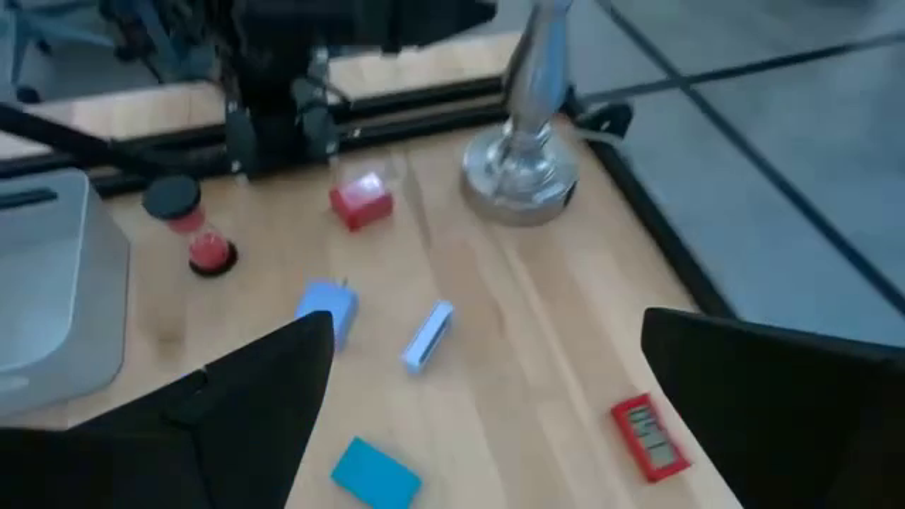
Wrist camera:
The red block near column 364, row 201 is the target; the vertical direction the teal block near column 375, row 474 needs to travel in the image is up.
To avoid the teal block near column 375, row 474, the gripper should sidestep right.
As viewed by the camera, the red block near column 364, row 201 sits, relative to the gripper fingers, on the left.
